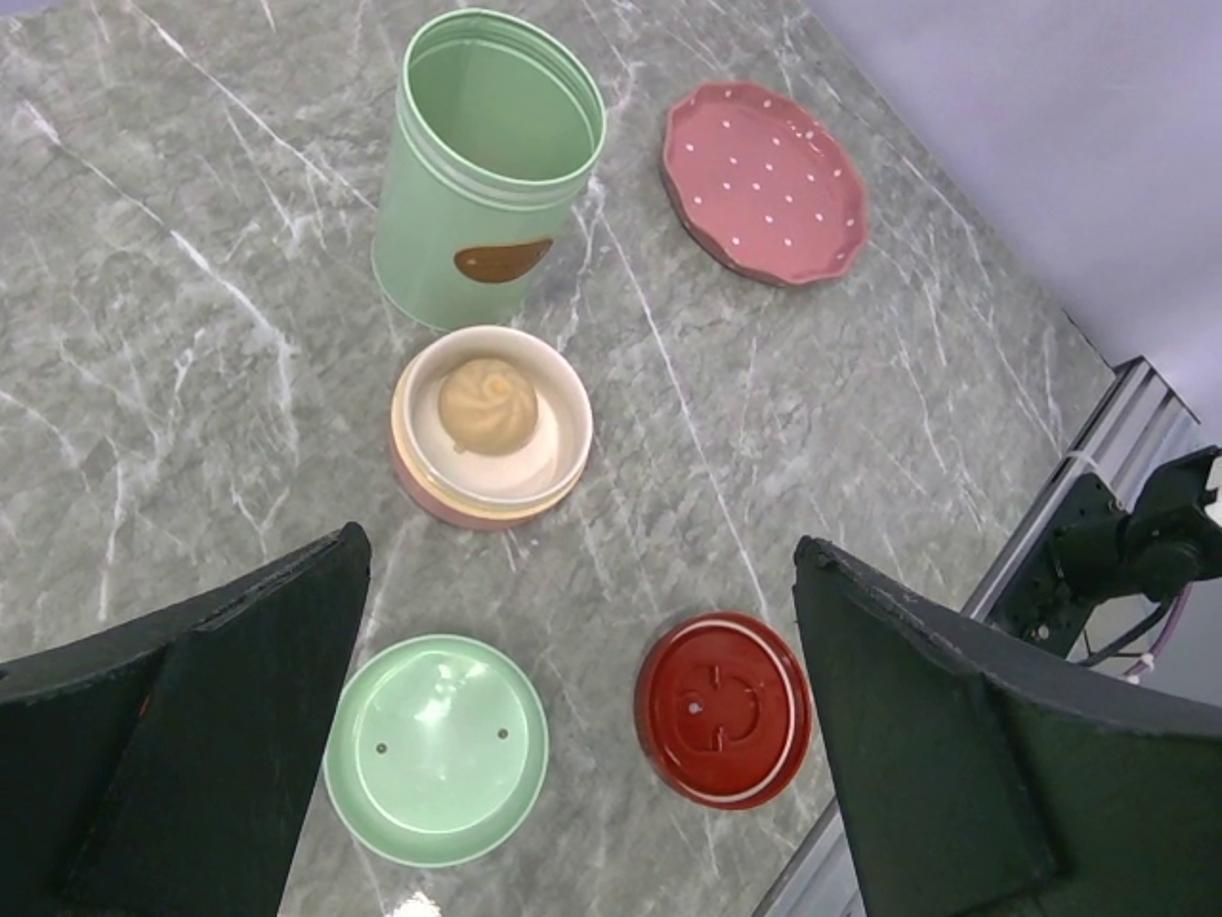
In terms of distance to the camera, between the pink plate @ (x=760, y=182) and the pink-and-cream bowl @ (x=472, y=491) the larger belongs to the pink plate.
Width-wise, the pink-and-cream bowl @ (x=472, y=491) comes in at 11.7 cm.
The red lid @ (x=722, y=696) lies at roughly 47.2 cm from the camera.
